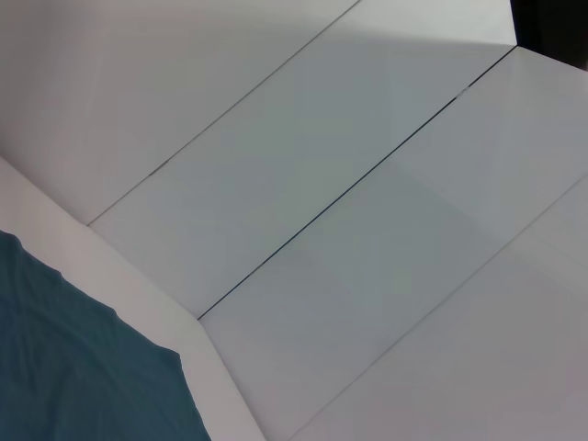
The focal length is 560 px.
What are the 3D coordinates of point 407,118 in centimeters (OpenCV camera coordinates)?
(27.5, -24.5, 129.9)

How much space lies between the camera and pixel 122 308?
2.932ft

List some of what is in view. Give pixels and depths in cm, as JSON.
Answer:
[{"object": "shirt", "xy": [84, 368], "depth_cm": 61.0}]

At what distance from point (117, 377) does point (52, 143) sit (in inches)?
18.29

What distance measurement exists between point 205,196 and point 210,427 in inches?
18.93

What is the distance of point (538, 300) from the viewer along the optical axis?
1.003 m

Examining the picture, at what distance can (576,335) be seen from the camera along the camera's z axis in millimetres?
939

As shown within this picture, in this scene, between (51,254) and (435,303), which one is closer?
(51,254)

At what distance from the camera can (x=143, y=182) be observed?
1073 mm

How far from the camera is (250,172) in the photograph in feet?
3.863

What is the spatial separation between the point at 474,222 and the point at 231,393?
59.9 centimetres

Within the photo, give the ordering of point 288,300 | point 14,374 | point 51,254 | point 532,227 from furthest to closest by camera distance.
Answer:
point 288,300, point 532,227, point 51,254, point 14,374

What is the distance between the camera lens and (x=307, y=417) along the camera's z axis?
3.566 feet

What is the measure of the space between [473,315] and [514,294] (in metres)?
0.081

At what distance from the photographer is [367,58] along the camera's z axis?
1154mm

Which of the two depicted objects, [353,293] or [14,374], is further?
[353,293]

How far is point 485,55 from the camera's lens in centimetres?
130.9

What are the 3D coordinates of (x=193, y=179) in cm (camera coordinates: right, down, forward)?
(-19.0, -9.1, 112.1)
